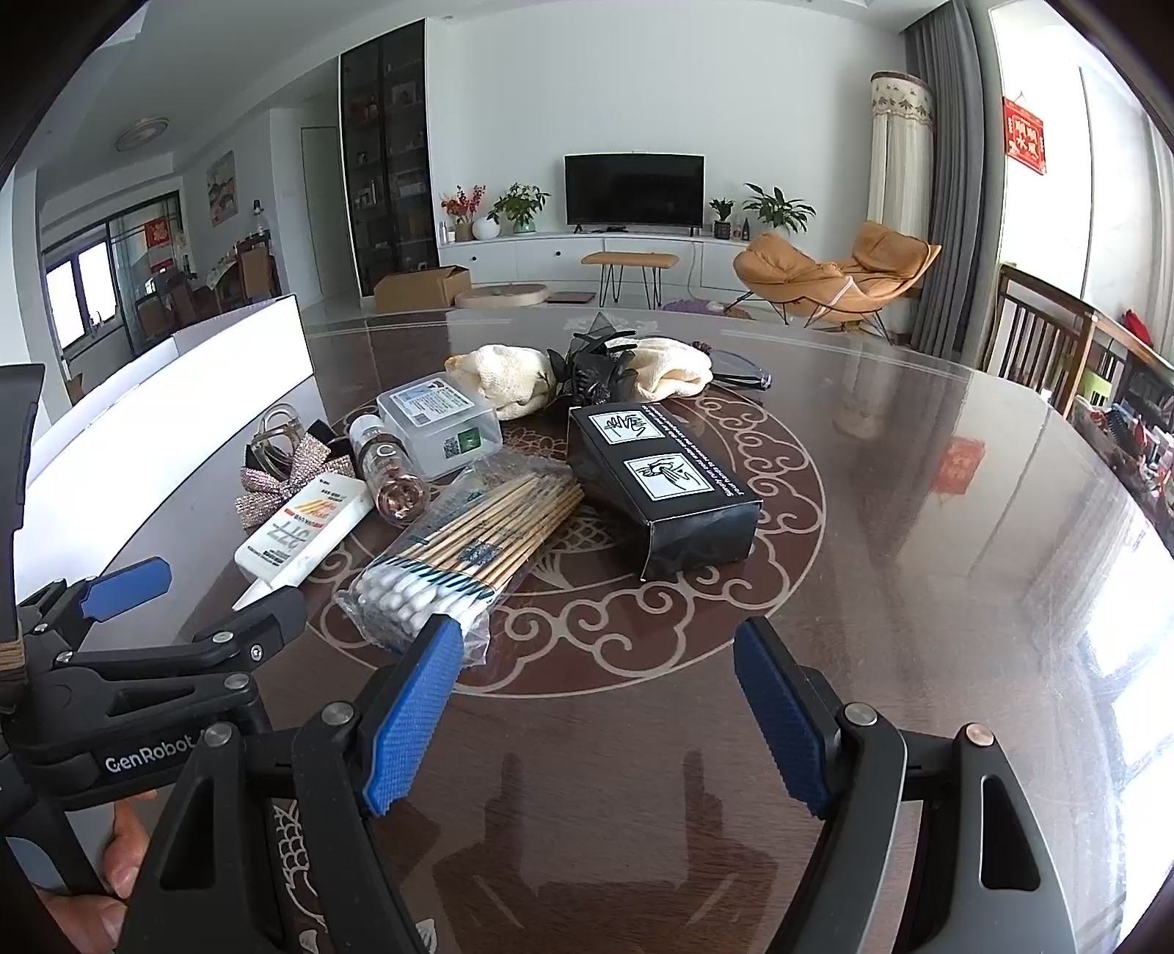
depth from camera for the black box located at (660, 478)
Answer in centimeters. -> about 19.3cm
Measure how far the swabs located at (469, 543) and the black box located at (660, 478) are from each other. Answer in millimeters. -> about 87mm
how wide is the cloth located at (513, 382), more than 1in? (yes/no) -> yes
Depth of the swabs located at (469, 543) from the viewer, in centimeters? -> about 19.0cm
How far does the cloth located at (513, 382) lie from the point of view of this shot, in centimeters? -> about 29.0cm
